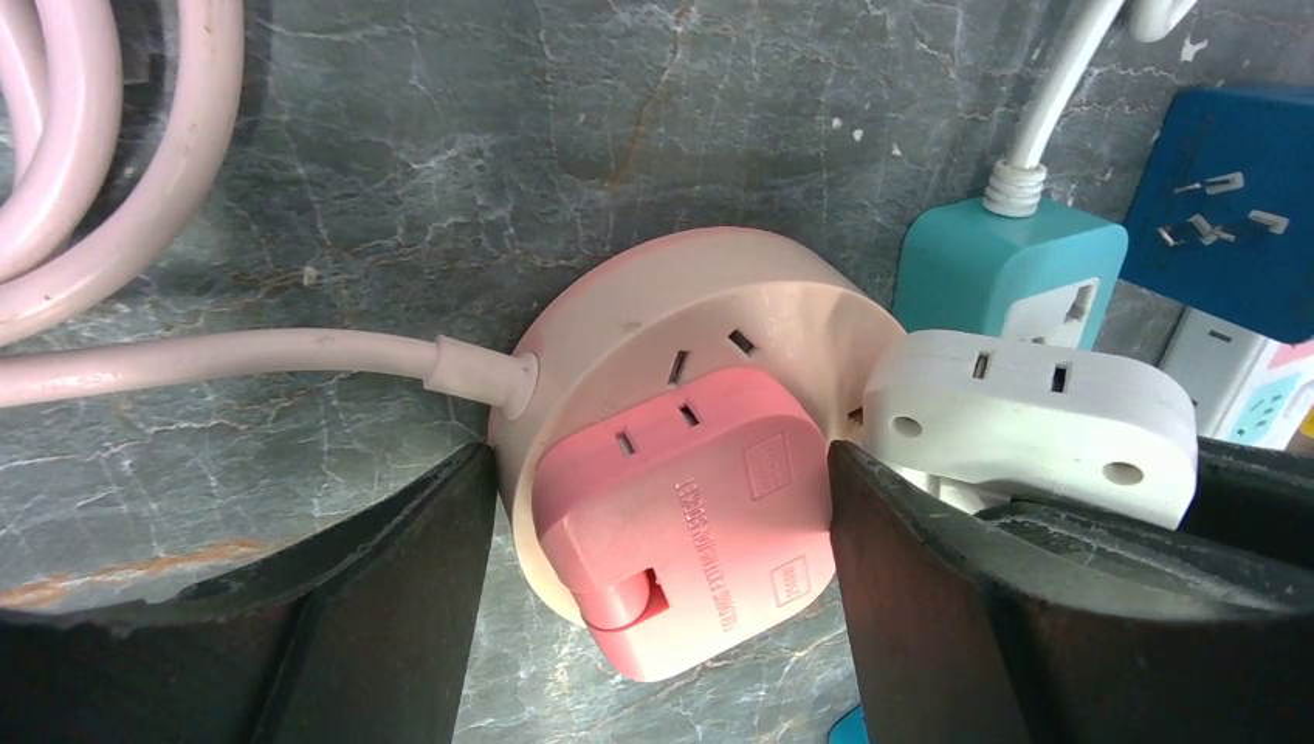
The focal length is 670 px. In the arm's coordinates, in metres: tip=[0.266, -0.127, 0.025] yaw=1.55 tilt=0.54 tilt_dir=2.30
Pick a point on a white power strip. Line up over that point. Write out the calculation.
White power strip: at (1243, 375)
Where the gripper would land: (658, 457)
Error right in the picture ≈ 0.238 m
Error up in the picture ≈ -0.035 m, after correcting for the viewing angle (in raw pixels, the point is above the landing spot)
Picture right, in the arm's axes = (cos(yaw), sin(yaw)) = (cos(1.55), sin(1.55)) = (0.021, 1.000)
Picture up, in the arm's axes = (-sin(yaw), cos(yaw)) = (-1.000, 0.021)
Move = error right × picture right + error up × picture up = 0.238 × (0.021, 1.000) + (-0.035) × (-1.000, 0.021) = (0.040, 0.237) m
New position = tip + move = (0.266, -0.127) + (0.040, 0.237) = (0.306, 0.110) m
Distance to move = √(0.040² + 0.237²) = 0.240 m
Lined up before the move (within 0.02 m)? 0.240 ≥ 0.02, so no
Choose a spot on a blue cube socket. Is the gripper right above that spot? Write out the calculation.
Blue cube socket: at (1006, 278)
Where the gripper would land: (658, 457)
Error right in the picture ≈ 0.086 m
Error up in the picture ≈ 0.031 m
Picture right, in the arm's axes = (cos(yaw), sin(yaw)) = (cos(1.55), sin(1.55)) = (0.021, 1.000)
Picture up, in the arm's axes = (-sin(yaw), cos(yaw)) = (-1.000, 0.021)
Move = error right × picture right + error up × picture up = 0.086 × (0.021, 1.000) + 0.031 × (-1.000, 0.021) = (-0.029, 0.087) m
New position = tip + move = (0.266, -0.127) + (-0.029, 0.087) = (0.237, -0.040) m
Distance to move = √((-0.029)² + 0.087²) = 0.092 m
Lined up (within 0.02 m)? 0.092 ≥ 0.02, so no
